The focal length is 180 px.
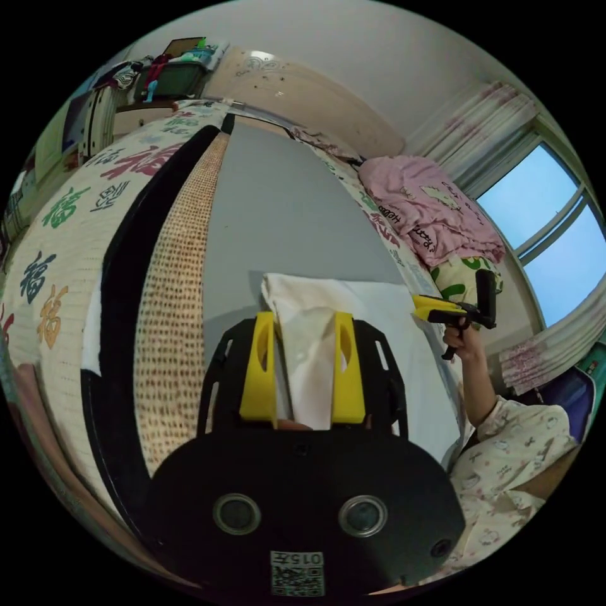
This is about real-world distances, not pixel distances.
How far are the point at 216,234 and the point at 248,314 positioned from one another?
0.382 feet

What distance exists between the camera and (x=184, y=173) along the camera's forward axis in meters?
0.21

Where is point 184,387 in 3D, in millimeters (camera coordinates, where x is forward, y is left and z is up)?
(118, 99, -65)

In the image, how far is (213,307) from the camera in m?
0.16

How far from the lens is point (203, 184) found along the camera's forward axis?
227 mm

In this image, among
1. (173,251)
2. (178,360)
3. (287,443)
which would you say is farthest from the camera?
(173,251)

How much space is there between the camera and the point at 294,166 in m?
0.46

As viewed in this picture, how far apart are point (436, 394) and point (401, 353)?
149 mm

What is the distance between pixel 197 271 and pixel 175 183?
0.18m

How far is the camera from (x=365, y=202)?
65.3cm

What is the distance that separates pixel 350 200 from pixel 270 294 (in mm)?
526

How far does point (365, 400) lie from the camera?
0.07m

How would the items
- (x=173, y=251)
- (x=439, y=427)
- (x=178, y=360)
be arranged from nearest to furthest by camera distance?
1. (x=178, y=360)
2. (x=173, y=251)
3. (x=439, y=427)

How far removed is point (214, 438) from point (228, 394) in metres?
0.02

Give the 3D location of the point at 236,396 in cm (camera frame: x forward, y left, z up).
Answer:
(6.7, 2.9, -3.7)

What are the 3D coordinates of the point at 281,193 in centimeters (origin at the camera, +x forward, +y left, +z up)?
(32.1, 4.9, 23.9)

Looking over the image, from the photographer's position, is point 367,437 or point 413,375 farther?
point 413,375

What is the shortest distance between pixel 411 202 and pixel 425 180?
35.4 centimetres

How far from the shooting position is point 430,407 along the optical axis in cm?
25.8

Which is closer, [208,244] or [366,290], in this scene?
[208,244]

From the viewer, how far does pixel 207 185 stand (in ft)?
0.76

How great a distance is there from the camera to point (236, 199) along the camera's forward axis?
0.809 ft

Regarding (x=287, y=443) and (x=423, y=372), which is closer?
(x=287, y=443)
